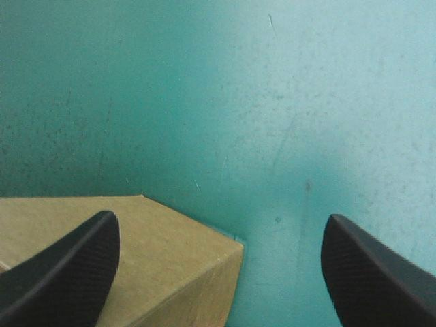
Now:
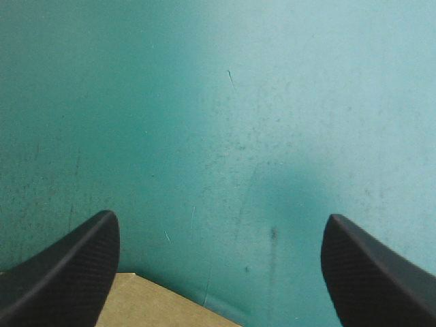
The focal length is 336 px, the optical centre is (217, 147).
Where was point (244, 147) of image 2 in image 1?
[282, 96]
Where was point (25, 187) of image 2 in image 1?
[57, 132]
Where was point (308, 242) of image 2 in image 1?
[346, 196]
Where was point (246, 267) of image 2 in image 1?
[276, 218]
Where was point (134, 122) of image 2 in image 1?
[168, 69]
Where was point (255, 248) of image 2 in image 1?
[287, 201]
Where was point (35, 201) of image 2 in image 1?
[66, 146]
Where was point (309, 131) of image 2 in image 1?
[354, 80]
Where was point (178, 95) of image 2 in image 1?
[215, 41]
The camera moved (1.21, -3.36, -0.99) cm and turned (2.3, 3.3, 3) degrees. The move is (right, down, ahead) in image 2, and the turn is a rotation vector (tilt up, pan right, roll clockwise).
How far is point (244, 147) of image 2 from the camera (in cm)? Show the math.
Same point in image 1: (282, 96)
Lens distortion: small
Corrected for the turn = (282, 96) rotated by (-2.3, -3.3, -3) degrees = (259, 107)
Parallax in y = 107 - 147 = -40 px
Pixels from centre = 107 - 147 = -40 px
Depth = (focal length * move down - pixels from centre * move ahead) / parallax = (336 * (-3.36) - (-40) * (-0.99)) / (-40) = (-1128.96 - 39.6) / (-40) = -1168.56 / (-40) = 29.2 cm
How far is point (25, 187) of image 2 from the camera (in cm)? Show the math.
Same point in image 1: (57, 132)
Lens distortion: small
Corrected for the turn = (57, 132) rotated by (-2.3, -3.3, -3) degrees = (32, 154)
Parallax in y = 154 - 187 = -33 px
Pixels from centre = 154 - 147 = 7 px
Depth = (focal length * move down - pixels from centre * move ahead) / parallax = (336 * (-3.36) - 7 * (-0.99)) / (-33) = (-1128.96 - (-6.93)) / (-33) = -1122.03 / (-33) = 34.0 cm
